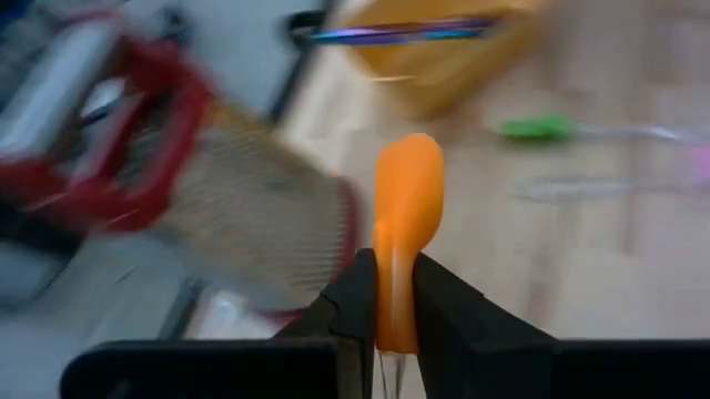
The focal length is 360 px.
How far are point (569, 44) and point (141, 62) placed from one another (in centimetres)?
38.0

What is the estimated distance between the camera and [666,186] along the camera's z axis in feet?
0.88

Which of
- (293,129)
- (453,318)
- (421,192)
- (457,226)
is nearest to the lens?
(453,318)

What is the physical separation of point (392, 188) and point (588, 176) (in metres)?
0.26

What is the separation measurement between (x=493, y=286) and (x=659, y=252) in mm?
116

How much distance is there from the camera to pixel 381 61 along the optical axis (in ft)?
1.44

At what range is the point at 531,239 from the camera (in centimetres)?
29.2

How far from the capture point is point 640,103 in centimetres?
30.2

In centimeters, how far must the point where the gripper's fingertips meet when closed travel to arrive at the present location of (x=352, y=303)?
3.9

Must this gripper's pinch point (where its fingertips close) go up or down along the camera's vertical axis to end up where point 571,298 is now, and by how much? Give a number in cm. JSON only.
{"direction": "down", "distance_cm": 5.1}

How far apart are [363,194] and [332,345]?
0.35m

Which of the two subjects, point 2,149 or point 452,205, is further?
point 452,205

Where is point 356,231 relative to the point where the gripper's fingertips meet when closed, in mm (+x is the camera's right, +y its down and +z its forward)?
(-12, 8, 244)

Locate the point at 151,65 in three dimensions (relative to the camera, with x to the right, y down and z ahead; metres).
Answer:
(-0.125, -0.083, 0.215)

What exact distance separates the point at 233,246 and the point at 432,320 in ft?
0.64

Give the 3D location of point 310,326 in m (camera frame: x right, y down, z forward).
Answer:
(-0.008, 0.022, 0.063)

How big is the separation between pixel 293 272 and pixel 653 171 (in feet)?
0.95

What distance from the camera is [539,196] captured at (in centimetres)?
30.5

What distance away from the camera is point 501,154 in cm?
33.8

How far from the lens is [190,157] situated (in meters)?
0.21

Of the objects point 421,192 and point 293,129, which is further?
point 293,129

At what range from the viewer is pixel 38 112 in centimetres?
17.8

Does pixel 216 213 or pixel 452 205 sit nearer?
pixel 216 213

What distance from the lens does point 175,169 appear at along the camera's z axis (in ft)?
0.64

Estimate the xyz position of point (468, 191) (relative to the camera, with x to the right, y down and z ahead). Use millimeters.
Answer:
(104, -11, 336)

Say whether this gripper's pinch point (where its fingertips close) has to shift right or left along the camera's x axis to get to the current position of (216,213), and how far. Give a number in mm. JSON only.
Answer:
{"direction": "left", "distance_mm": 103}

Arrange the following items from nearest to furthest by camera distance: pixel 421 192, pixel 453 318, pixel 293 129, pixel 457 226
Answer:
pixel 453 318
pixel 421 192
pixel 457 226
pixel 293 129
